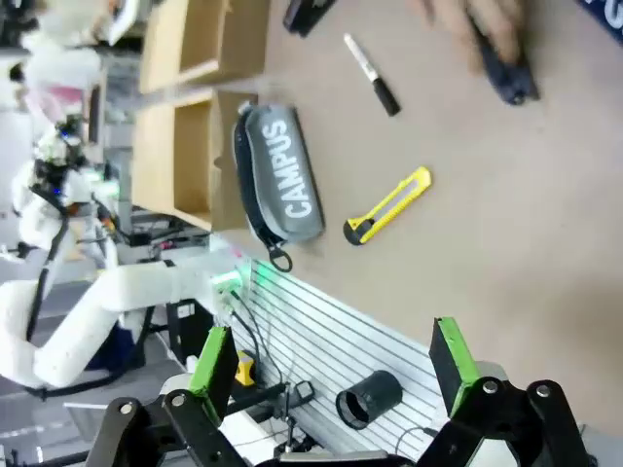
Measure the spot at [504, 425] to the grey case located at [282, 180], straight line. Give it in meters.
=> 0.453 metres
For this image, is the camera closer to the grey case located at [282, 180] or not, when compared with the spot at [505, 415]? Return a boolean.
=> False
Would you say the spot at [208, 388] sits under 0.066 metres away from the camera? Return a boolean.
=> False
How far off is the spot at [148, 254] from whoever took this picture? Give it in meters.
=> 2.667 metres
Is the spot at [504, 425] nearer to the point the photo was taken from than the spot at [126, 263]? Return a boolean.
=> True
